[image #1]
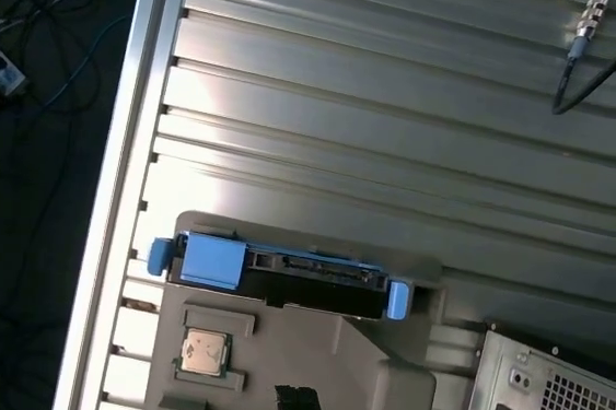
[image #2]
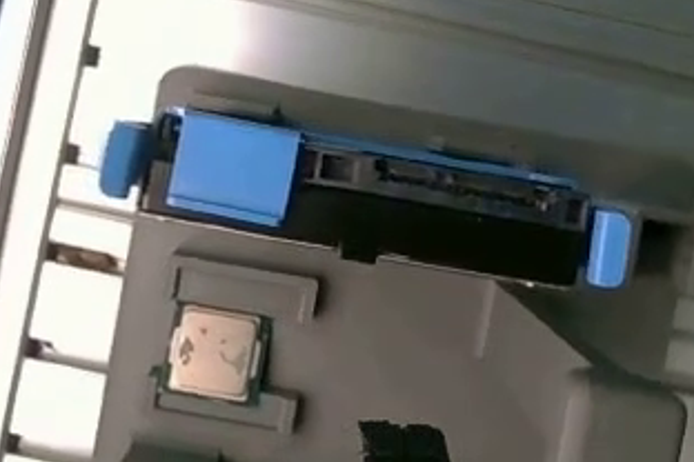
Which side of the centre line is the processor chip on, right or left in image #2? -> left
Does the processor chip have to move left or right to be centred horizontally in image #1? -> right
